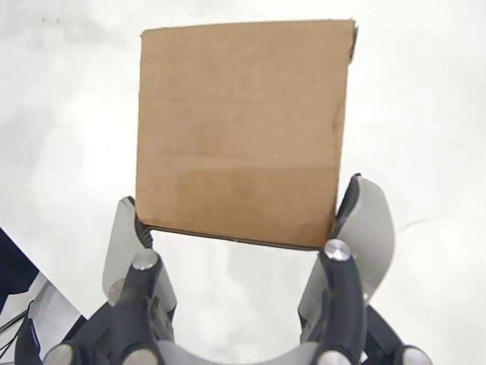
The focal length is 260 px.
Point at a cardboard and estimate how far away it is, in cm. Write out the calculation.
Location: (242, 108)
Edge pixels: (238, 239), (249, 23)
Span in pixels = √((249 − 238)² + (239 − 23)²) = 216 px
Real span ≈ 7.6 cm
Depth = focal length × real span ÷ span in pixels = 260 × 7.6 ÷ 216 = 9.1 cm
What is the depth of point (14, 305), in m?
0.682
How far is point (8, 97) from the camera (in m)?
0.302
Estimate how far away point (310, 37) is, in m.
0.084
